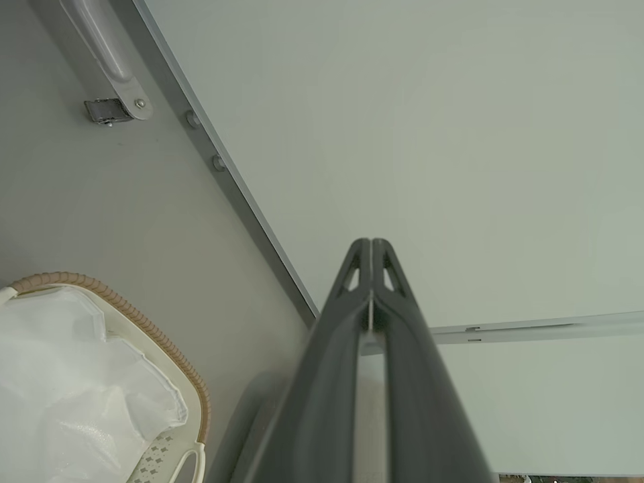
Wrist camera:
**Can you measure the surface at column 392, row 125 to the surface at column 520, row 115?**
Roughly 0.20 metres.

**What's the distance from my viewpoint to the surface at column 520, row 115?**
Estimated at 0.48 metres.

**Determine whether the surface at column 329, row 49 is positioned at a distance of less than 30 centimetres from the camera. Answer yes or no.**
No

